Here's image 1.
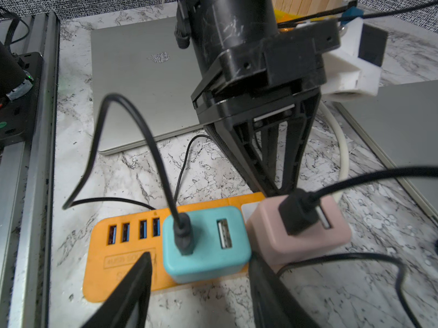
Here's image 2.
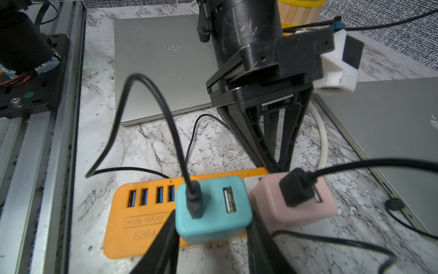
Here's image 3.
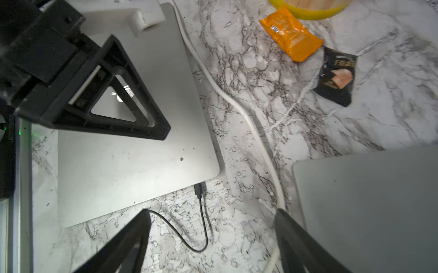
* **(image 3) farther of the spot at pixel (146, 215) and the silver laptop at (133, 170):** the silver laptop at (133, 170)
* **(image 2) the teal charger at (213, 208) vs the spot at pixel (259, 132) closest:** the teal charger at (213, 208)
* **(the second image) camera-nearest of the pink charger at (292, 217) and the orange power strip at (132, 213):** the pink charger
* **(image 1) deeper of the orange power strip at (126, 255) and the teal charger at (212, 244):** the orange power strip
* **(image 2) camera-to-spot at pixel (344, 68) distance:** 0.135 m
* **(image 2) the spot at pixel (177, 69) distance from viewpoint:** 0.270 m
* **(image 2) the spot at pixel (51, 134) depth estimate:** 0.192 m
